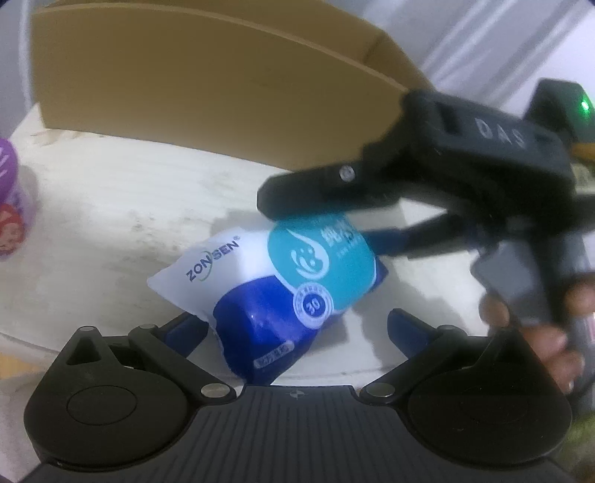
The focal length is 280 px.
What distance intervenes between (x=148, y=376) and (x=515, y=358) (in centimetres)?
11.3

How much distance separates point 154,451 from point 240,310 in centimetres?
8.0

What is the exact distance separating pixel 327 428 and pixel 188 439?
2.9 cm

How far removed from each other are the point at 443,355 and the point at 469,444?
0.135 ft

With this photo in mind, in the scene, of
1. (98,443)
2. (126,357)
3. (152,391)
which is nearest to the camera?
(98,443)

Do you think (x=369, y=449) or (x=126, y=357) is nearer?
(x=369, y=449)

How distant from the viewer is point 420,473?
0.113 feet

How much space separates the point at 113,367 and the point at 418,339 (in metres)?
0.110

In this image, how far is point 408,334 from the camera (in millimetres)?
111

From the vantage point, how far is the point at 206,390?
0.062m

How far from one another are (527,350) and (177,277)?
0.146 meters

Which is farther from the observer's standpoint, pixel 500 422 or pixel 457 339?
pixel 457 339

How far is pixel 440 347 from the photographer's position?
8.2 centimetres

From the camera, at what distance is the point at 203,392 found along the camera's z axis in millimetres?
60

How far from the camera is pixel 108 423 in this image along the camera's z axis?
0.135 ft

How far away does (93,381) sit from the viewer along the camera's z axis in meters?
0.053

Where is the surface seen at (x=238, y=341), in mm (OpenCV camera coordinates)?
(-26, 40, 117)

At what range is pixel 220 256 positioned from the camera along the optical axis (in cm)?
12.5

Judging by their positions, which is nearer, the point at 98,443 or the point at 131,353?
the point at 98,443

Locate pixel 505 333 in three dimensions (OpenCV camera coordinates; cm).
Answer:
(7.5, 3.0, 7.7)

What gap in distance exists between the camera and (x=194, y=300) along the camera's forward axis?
0.120 meters

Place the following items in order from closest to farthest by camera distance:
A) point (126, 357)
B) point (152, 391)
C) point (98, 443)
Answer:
point (98, 443), point (152, 391), point (126, 357)

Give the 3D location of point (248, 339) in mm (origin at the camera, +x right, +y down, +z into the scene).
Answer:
(-21, 38, 115)
